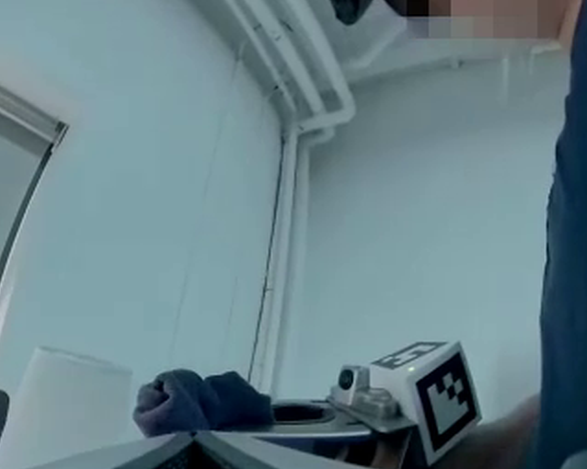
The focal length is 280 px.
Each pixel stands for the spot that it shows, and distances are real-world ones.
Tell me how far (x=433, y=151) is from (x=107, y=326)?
1.897 meters

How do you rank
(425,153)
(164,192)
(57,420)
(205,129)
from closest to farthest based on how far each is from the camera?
(57,420), (164,192), (205,129), (425,153)

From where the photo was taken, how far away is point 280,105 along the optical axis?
1.853m

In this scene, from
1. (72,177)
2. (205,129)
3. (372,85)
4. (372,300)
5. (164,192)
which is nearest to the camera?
(72,177)

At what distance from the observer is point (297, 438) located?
0.441 feet

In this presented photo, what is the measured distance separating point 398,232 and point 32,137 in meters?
1.639

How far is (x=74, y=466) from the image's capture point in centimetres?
4.3

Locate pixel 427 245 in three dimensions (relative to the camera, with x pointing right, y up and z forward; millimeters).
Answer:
(689, -38, 1466)

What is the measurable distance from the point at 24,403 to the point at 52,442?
4.9 centimetres

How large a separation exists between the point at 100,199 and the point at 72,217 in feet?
0.357

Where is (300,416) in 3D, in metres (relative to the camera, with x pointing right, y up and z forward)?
(0.014, -0.142, 0.195)

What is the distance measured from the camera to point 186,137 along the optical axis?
1.060 meters

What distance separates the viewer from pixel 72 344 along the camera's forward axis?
0.498 meters

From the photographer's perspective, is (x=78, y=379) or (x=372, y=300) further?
(x=372, y=300)

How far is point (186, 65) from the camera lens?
115.6 centimetres

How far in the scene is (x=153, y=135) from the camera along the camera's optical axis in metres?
0.906

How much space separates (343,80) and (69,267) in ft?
5.464

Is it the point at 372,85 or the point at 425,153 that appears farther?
the point at 372,85

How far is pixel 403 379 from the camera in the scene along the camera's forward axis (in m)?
0.169

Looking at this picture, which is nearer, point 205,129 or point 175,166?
point 175,166

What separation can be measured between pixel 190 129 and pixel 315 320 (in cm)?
107.9

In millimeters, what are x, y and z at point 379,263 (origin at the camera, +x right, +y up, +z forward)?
(449, -142, 1489)

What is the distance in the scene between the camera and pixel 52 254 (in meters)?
0.506
